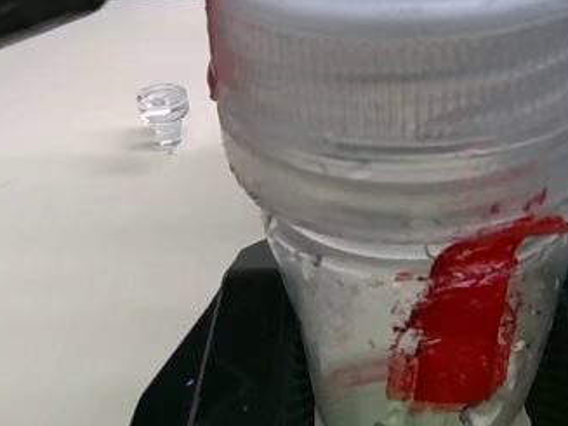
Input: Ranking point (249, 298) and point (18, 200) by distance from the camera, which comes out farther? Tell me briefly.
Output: Point (18, 200) is the more distant one.
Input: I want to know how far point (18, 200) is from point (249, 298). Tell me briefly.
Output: Just about 335 millimetres.
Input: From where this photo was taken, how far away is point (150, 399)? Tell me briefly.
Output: Around 64 millimetres.
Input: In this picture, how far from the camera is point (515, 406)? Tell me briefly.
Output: Depth: 70 millimetres.
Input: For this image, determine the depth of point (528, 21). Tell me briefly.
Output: Close to 50 millimetres.
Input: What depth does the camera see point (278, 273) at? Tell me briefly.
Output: Depth: 72 millimetres.
